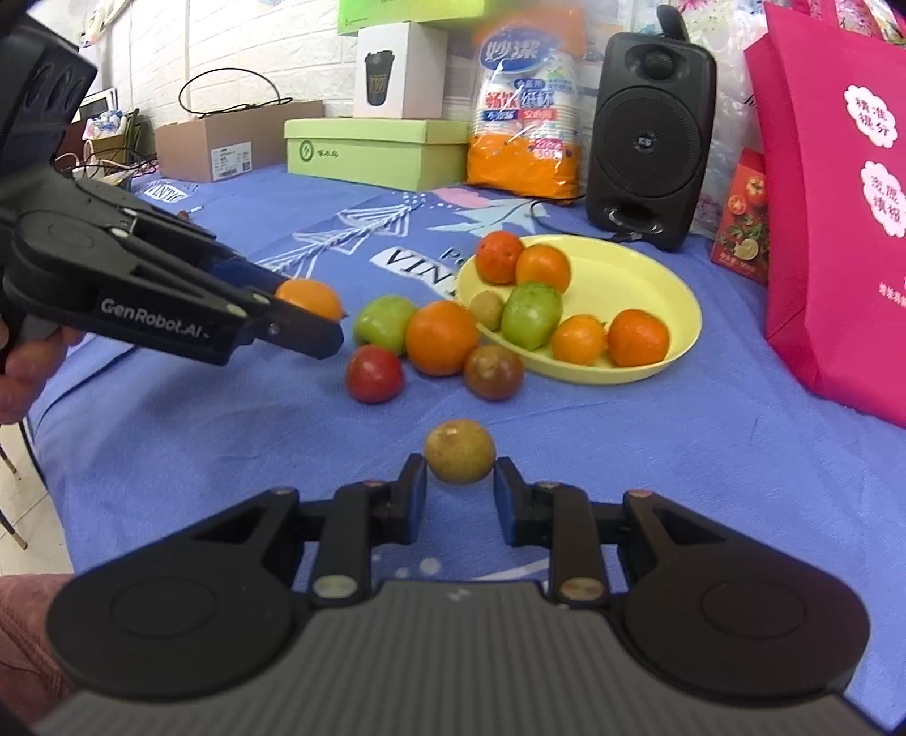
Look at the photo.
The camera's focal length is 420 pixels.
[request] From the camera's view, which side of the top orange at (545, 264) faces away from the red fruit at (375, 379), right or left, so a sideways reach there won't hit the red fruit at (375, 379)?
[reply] Right.
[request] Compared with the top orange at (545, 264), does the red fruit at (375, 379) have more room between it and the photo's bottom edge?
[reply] No.
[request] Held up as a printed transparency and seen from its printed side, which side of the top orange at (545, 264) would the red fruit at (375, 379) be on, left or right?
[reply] Left.
